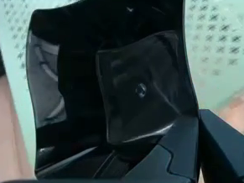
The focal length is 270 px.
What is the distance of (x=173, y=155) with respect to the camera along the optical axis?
0.222ft

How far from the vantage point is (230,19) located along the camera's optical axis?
222mm

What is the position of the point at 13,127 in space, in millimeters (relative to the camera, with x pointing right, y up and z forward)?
(-166, -55, 474)

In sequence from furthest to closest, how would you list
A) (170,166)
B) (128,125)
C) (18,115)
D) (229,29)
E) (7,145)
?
1. (7,145)
2. (18,115)
3. (229,29)
4. (128,125)
5. (170,166)

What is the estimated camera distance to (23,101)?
0.272m

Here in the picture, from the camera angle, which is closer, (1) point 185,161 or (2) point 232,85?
(1) point 185,161

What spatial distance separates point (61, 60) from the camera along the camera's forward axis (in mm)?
157

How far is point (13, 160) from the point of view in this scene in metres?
0.444

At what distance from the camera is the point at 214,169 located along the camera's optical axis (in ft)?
0.255

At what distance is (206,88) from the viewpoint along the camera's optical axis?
203 millimetres

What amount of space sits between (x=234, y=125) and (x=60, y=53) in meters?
0.252

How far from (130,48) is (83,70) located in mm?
30

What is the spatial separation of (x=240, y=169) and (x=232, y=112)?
0.300 meters

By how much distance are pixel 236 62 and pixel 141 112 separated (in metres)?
0.109

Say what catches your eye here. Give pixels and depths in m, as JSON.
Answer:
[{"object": "larger square plate", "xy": [81, 54], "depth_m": 0.156}]

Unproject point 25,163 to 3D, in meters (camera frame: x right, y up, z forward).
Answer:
(-0.135, -0.102, 0.432)

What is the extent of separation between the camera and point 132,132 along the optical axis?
138 mm
